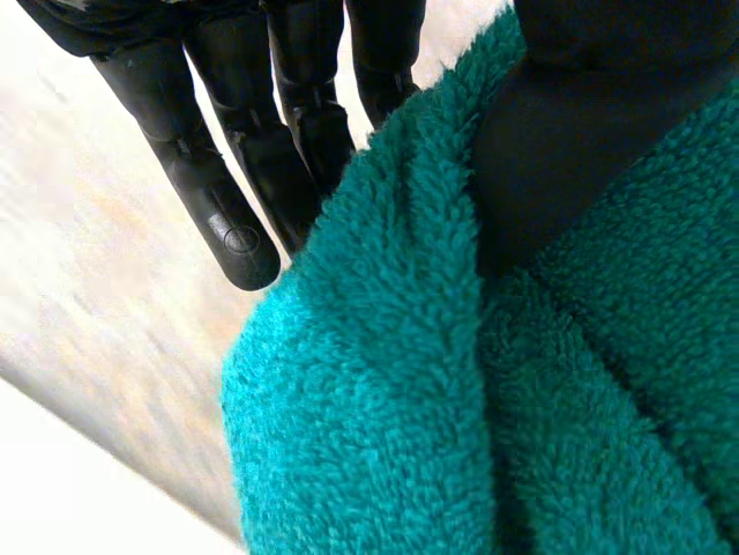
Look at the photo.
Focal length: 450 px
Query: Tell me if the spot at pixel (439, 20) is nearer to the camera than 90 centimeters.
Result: yep
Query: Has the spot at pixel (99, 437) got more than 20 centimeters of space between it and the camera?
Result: yep
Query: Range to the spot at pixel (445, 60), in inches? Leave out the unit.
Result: 20.8
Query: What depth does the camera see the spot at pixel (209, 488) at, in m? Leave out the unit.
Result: 0.483
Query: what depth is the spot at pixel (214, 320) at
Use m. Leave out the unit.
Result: 0.500
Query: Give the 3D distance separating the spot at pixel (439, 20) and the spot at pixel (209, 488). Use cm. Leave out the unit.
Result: 59.3
